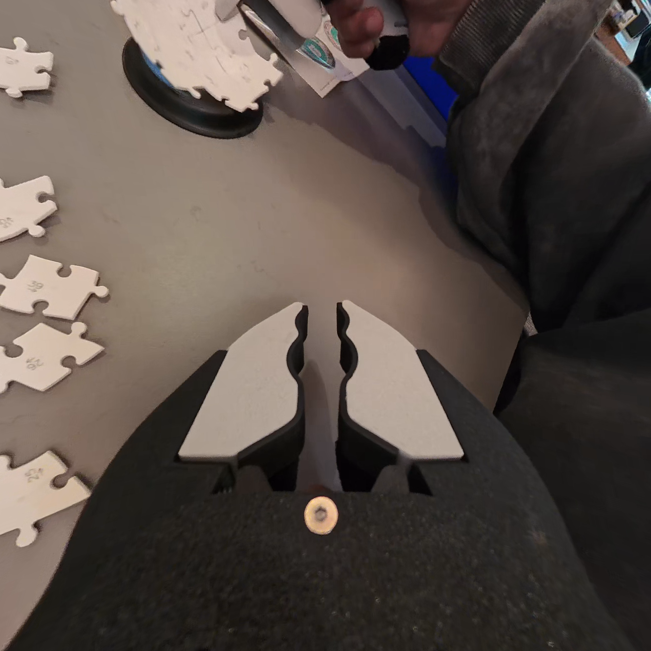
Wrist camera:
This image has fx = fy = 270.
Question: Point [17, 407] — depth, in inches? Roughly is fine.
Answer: 5 inches

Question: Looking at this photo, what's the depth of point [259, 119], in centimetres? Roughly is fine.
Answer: 21 centimetres

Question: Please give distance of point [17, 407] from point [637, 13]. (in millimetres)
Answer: 1886 millimetres

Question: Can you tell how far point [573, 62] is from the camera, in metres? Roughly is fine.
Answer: 0.18 metres

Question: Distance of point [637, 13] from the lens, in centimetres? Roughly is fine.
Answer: 97 centimetres

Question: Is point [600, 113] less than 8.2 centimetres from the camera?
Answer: no

